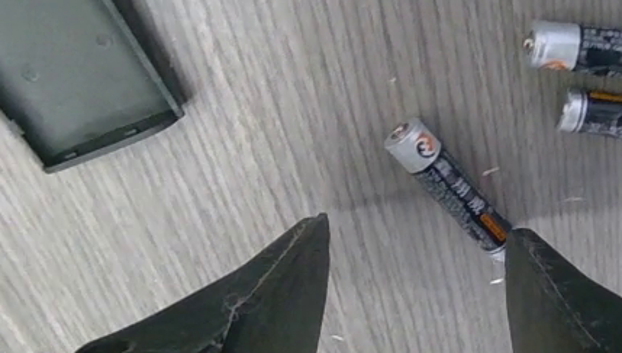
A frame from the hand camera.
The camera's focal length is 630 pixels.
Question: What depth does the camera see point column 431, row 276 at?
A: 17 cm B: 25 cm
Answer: A

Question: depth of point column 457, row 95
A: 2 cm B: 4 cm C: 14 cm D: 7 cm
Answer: C

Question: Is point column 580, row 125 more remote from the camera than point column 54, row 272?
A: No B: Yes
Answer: A

